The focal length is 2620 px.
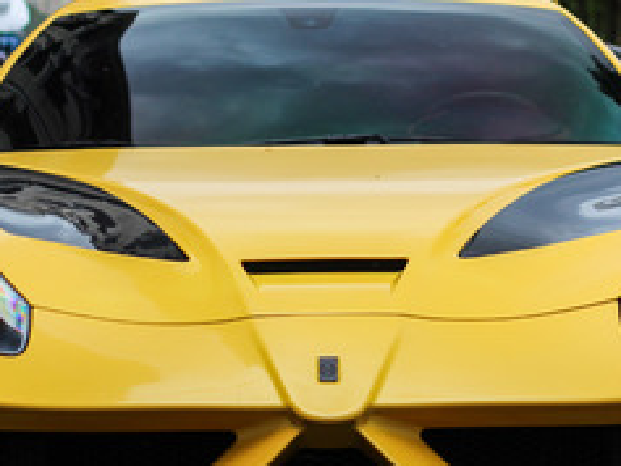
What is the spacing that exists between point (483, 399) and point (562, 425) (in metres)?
0.18

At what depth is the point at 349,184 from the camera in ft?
18.5

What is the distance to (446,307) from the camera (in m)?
5.12

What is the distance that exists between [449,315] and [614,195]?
2.19ft

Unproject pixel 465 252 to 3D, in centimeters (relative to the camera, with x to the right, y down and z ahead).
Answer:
(31, 4, 527)

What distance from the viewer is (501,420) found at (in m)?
4.96

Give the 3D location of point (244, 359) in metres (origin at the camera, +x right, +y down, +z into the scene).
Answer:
(-0.12, 0.24, 4.99)

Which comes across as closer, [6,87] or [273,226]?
[273,226]

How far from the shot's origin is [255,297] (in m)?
5.14

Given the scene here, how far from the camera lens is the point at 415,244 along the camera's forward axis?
208 inches

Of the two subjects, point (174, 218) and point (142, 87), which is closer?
point (174, 218)

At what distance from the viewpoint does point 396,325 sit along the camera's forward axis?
5.07 m

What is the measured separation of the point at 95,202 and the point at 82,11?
1.52m

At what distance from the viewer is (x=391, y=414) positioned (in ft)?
16.1

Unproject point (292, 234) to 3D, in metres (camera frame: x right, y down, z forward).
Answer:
(-0.04, 0.00, 5.31)

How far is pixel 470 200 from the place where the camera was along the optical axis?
5.49 meters

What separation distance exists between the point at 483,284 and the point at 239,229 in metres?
0.52

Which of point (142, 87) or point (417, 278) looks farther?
point (142, 87)

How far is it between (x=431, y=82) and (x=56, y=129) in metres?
0.94

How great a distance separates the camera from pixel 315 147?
6099 millimetres

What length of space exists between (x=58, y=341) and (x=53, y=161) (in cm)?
98
